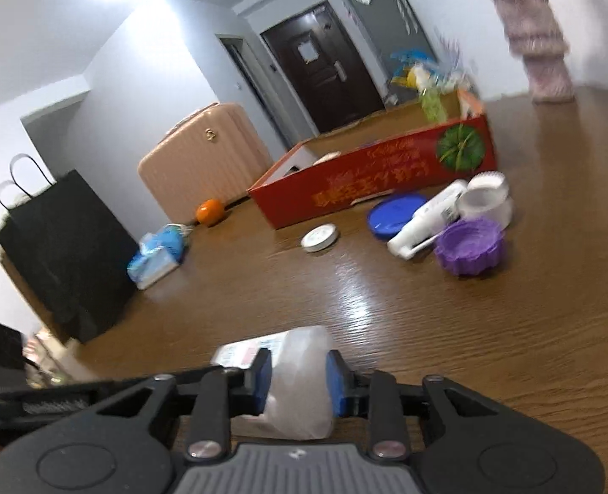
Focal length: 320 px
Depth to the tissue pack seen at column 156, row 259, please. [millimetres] 577
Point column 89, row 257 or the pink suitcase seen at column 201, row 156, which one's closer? point column 89, row 257
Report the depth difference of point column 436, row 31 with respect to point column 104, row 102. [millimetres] -932
